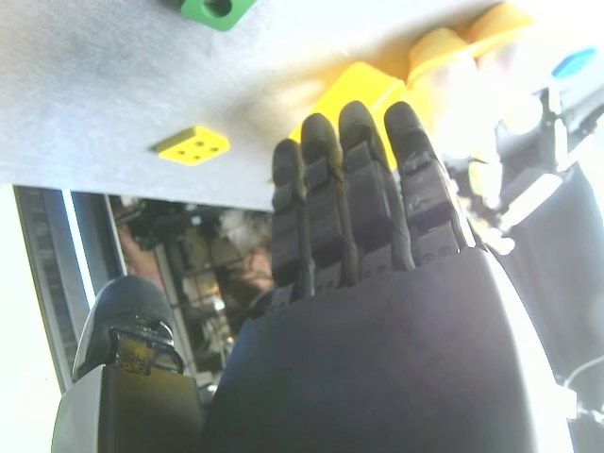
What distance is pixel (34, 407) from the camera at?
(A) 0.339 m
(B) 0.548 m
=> A
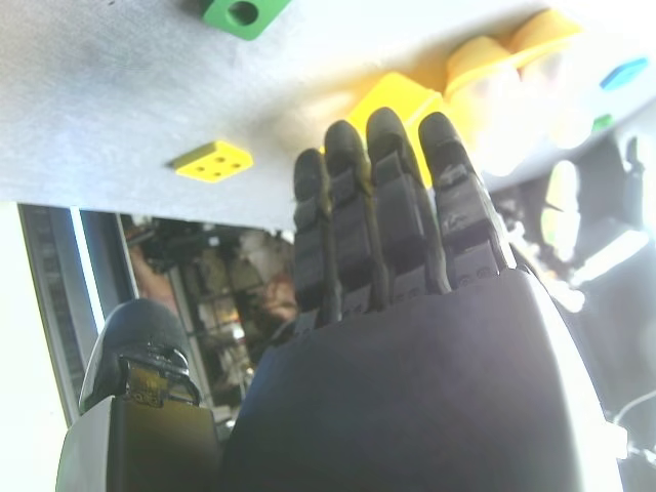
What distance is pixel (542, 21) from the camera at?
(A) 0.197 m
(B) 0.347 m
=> A
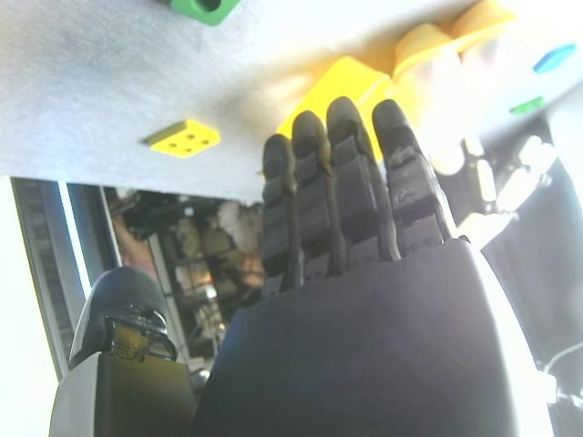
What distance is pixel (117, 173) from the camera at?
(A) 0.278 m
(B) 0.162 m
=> A
